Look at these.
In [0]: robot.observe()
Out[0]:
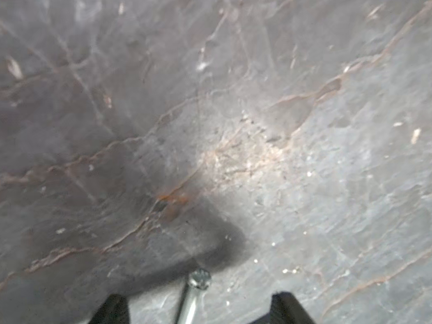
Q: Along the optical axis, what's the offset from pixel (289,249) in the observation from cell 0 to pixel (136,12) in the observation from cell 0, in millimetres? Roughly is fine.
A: -50
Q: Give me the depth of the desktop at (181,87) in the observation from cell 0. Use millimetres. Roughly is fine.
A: 79
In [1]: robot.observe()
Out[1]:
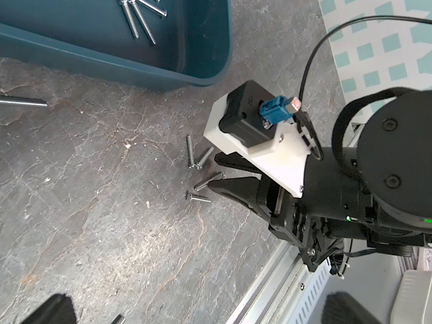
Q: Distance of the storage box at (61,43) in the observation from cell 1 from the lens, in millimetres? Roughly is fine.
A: 148
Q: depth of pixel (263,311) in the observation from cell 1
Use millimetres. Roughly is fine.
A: 363
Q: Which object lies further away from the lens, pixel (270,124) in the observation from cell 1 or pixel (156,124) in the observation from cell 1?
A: pixel (156,124) in the observation from cell 1
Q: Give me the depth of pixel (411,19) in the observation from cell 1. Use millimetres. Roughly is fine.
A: 529
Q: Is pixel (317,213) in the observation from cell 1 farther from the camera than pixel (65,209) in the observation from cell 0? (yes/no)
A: yes
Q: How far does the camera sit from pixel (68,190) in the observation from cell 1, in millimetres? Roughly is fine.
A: 204
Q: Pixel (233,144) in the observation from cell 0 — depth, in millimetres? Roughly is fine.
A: 92
